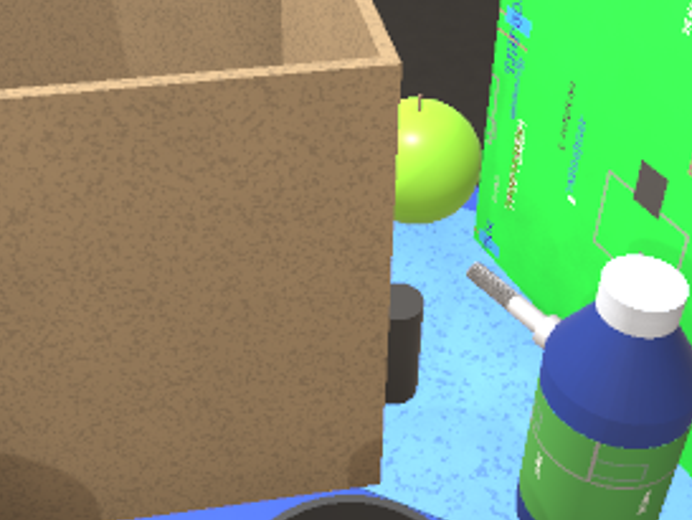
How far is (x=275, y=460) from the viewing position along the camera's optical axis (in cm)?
41.2

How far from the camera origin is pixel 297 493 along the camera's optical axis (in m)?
0.431

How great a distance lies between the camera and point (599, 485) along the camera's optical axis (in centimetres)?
36.9

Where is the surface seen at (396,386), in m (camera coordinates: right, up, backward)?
(0.025, -0.062, -0.464)

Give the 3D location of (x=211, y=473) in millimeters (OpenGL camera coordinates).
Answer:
(-59, -92, -410)

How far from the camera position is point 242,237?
12.89 inches

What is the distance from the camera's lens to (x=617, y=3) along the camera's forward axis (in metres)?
0.389

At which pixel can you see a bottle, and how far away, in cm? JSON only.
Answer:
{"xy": [609, 419], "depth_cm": 34.5}

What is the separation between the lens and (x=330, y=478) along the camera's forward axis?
1.404ft

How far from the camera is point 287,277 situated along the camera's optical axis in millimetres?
344

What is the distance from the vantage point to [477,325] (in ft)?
1.691

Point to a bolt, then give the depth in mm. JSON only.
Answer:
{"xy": [513, 303], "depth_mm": 509}
